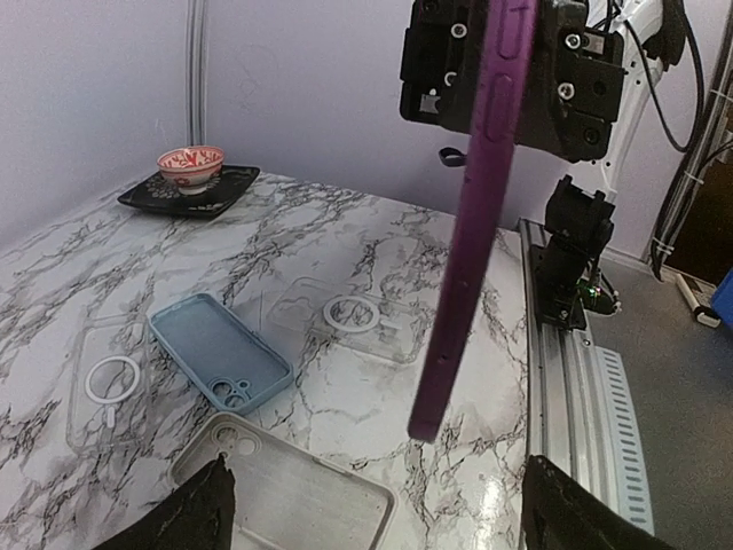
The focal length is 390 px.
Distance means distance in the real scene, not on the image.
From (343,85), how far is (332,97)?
3.3 cm

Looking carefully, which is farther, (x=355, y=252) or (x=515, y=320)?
(x=355, y=252)

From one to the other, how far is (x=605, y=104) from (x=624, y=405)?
1.084ft

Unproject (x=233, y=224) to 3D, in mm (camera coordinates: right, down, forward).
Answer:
(-202, -85, 528)

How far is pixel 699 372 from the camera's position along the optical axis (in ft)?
1.27

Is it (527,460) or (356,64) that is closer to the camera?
(527,460)

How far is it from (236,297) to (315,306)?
8.7 cm

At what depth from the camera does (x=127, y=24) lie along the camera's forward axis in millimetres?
495

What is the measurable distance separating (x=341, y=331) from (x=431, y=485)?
0.17 meters

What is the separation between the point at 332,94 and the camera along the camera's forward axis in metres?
0.68

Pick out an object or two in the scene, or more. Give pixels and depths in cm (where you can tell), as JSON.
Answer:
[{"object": "blue case", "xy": [220, 367], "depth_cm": 31.5}, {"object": "clear ringed case", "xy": [109, 384]}]

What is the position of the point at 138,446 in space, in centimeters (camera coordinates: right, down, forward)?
(-17.8, 12.4, 23.8)

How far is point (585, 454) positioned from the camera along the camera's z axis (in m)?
0.28

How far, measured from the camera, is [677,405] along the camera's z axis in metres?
0.34

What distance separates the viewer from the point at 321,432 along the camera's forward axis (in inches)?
11.13

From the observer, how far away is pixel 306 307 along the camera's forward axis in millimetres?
396

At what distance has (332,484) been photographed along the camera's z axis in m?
0.24

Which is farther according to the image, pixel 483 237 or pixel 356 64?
pixel 356 64
